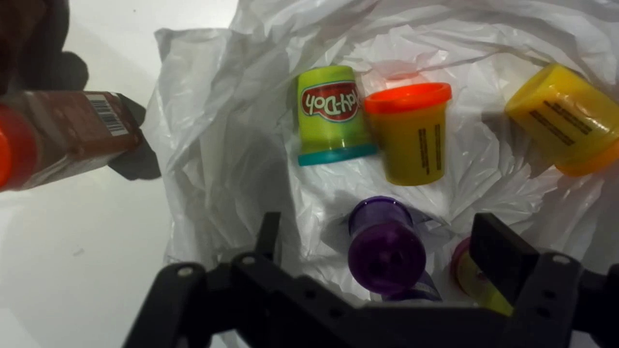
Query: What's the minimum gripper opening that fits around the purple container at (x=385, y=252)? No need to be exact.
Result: 4 centimeters or so.
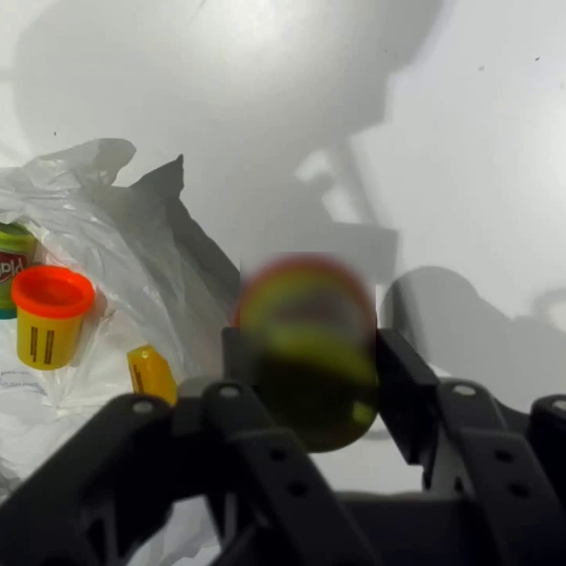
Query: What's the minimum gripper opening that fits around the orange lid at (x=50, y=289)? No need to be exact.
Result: 5 centimeters or so.
